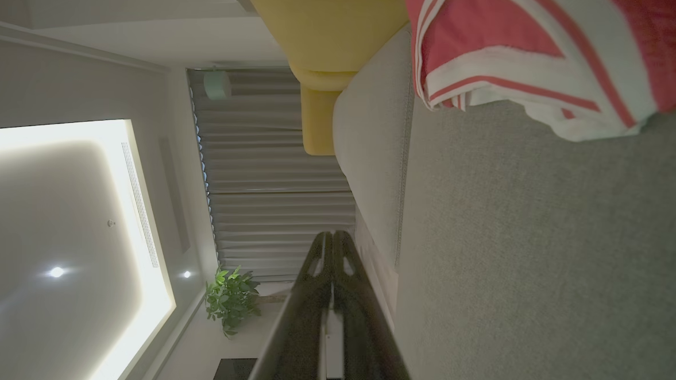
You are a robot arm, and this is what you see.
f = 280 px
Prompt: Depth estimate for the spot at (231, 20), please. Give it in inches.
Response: It's roughly 65.1 inches from the lens.

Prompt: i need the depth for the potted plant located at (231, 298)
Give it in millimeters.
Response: Estimated at 3194 millimeters.

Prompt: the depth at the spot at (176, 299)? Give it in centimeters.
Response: Somewhere near 344.1 centimeters.

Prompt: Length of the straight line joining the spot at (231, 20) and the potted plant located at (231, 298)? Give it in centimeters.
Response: It's about 278.9 centimeters.

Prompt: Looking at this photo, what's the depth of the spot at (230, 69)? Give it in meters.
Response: Estimated at 3.373 meters.

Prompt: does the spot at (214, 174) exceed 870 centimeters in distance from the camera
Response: No.

